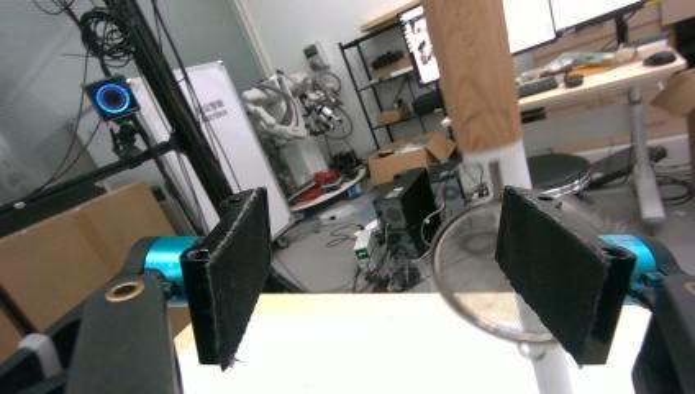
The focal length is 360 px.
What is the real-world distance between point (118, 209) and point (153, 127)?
0.476m

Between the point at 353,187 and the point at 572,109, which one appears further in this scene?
the point at 353,187

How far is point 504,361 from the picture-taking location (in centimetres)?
38.5

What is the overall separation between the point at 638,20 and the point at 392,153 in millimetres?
1569

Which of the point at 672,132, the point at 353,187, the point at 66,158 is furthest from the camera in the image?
the point at 353,187

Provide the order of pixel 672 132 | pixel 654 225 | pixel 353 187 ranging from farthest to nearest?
pixel 353 187 → pixel 672 132 → pixel 654 225

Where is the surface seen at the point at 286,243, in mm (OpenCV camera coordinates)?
(-452, 349, 2629)

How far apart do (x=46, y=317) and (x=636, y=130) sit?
264.4cm

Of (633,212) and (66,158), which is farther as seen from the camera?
(66,158)

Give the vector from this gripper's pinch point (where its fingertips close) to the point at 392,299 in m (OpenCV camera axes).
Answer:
(0.062, 0.156, 0.450)

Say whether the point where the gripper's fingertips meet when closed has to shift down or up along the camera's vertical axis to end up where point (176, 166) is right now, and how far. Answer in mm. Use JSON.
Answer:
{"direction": "up", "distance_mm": 141}

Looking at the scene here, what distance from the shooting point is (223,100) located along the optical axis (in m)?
2.375

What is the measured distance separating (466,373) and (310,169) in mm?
2784

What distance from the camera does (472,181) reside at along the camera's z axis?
85.70 inches

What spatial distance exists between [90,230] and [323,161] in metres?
1.902

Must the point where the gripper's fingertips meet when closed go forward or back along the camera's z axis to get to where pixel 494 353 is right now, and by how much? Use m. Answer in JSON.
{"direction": "forward", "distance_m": 0.287}

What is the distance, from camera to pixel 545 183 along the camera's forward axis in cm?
114.2

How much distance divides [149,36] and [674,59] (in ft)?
5.963

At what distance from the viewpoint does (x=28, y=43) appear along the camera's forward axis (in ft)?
7.289

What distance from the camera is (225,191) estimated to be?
152.2 centimetres

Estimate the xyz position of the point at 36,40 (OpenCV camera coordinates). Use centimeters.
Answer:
(-197.0, -99.0, 224.9)

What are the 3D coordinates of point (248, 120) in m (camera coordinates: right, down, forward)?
(-0.704, -0.537, 2.533)

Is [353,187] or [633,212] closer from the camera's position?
[633,212]

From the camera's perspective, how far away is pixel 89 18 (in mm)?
1174

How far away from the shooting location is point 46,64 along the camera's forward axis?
2283 mm

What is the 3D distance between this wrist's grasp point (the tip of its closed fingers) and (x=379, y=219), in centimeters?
171.9

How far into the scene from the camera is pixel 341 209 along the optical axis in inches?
111.09
